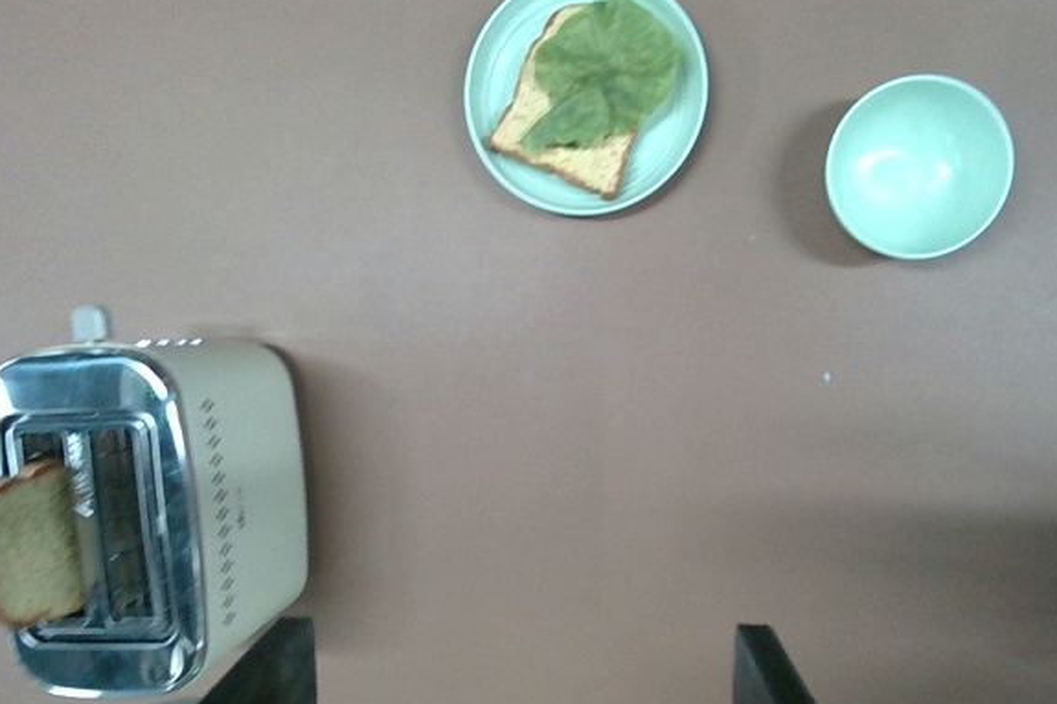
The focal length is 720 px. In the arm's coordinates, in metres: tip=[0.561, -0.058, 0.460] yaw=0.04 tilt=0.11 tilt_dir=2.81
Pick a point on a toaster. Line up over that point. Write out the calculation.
Toaster: at (173, 432)
Spot straight below the gripper: (614, 438)
Offset right in the image ≈ -0.293 m
Offset up in the image ≈ 0.026 m
Image right, in the arm's axes = (cos(yaw), sin(yaw)) = (cos(0.04), sin(0.04)) = (0.999, 0.040)
Image up, in the arm's axes = (-sin(yaw), cos(yaw)) = (-0.040, 0.999)
Move = offset right · image right + offset up · image up = -0.293 · (0.999, 0.040) + 0.026 · (-0.040, 0.999) = (-0.294, 0.014) m
New position = tip + move = (0.561, -0.058) + (-0.294, 0.014) = (0.267, -0.044) m
Distance to move = √((-0.294)² + 0.014²) = 0.294 m
Already lined up (within 0.02 m)? 0.294 ≥ 0.02, so no
